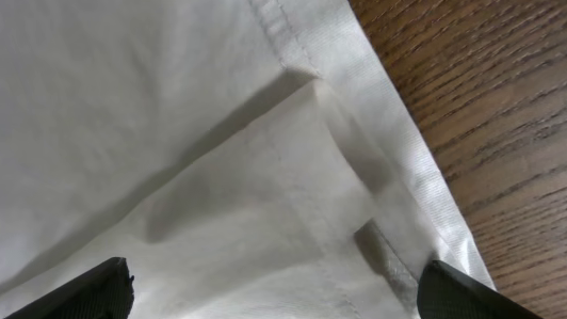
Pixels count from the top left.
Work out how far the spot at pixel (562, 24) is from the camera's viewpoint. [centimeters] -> The range from the camera to the spot at pixel (562, 24) is 7.5cm.
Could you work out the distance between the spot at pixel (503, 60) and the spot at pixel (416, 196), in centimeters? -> A string stretched from the spot at pixel (503, 60) to the spot at pixel (416, 196) would measure 3.9cm.
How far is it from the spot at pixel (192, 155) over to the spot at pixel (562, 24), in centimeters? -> The Euclidean distance from the spot at pixel (192, 155) to the spot at pixel (562, 24) measures 9.9cm.
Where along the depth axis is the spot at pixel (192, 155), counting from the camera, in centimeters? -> In this image, the depth of the spot at pixel (192, 155) is roughly 10.7cm.
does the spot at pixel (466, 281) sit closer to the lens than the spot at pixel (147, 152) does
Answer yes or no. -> Yes
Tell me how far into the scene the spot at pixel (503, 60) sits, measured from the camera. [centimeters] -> The spot at pixel (503, 60) appears at a camera distance of 8.0cm.
